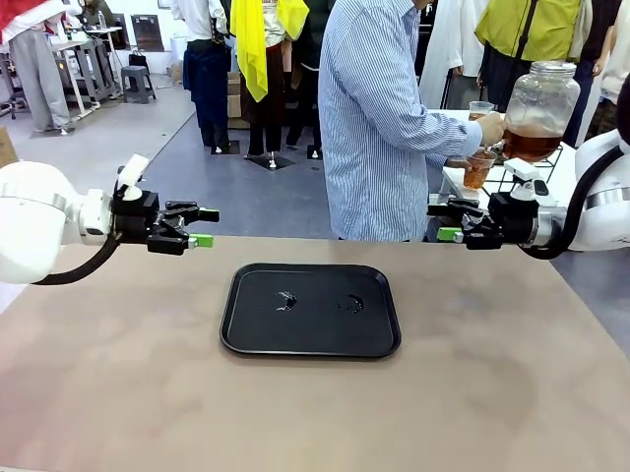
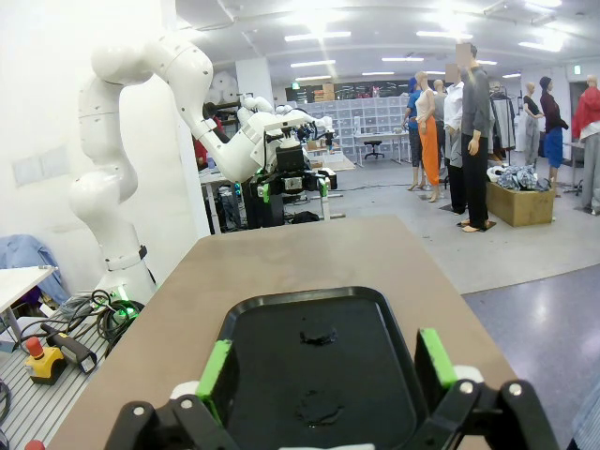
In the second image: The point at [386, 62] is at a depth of 17 feet.
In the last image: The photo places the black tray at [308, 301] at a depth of 2 feet.
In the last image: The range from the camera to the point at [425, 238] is 10 feet.
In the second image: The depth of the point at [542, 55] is 15 feet.
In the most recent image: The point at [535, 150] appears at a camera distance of 14 feet.
